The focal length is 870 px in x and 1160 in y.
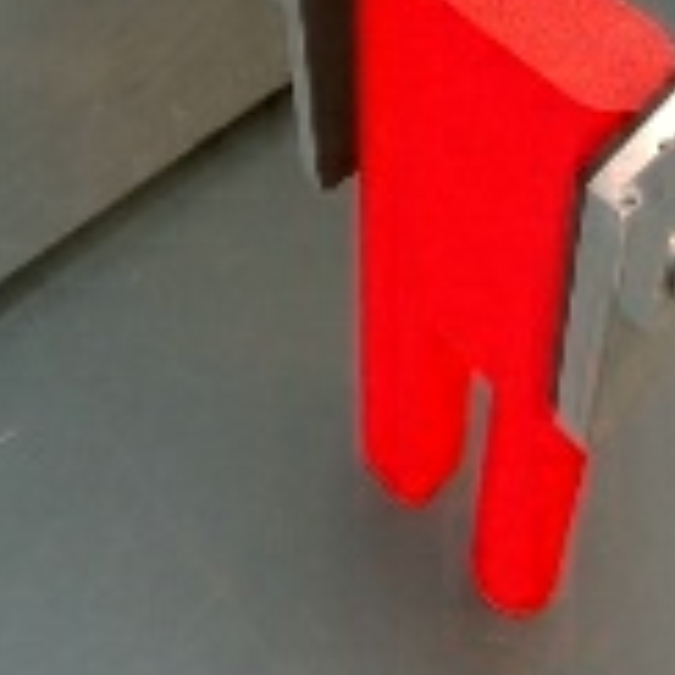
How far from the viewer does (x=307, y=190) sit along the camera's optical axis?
0.257 metres

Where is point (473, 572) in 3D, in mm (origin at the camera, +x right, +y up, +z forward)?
(30, -39, 186)

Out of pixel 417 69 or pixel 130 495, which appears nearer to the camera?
pixel 417 69

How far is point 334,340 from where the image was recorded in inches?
8.98

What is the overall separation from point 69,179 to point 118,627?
97 millimetres

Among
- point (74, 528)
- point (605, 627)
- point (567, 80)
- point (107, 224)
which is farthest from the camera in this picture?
point (107, 224)

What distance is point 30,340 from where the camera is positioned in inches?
9.23

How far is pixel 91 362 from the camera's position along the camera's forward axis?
9.02 inches

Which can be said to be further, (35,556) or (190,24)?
(190,24)

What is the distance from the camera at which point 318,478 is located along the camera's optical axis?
20.7cm

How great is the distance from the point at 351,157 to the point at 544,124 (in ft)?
0.150

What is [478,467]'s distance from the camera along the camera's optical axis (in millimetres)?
205

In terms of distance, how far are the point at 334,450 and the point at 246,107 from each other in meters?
0.093

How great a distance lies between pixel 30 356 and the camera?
232mm

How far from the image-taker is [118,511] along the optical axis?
206 millimetres

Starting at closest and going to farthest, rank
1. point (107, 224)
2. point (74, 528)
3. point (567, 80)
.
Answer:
point (567, 80) → point (74, 528) → point (107, 224)

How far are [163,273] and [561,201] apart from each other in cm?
14.9

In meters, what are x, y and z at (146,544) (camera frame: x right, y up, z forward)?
(-0.043, -0.036, 0.201)

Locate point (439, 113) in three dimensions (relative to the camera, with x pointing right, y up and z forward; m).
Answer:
(0.015, 0.025, 0.129)

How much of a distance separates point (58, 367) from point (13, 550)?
0.133 feet

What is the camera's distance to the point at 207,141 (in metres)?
0.269

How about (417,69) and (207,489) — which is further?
(207,489)

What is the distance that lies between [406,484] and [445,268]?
0.060 metres
